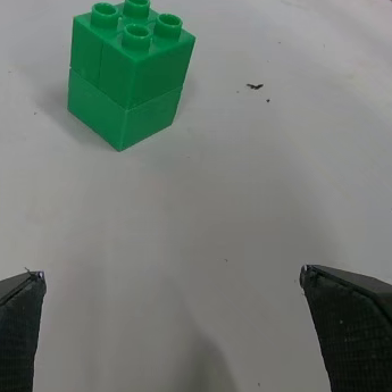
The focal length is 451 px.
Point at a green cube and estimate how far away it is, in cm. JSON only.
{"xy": [130, 77], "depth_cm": 15.7}
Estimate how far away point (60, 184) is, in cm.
16.5
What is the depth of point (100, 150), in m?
0.182
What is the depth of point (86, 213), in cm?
15.9
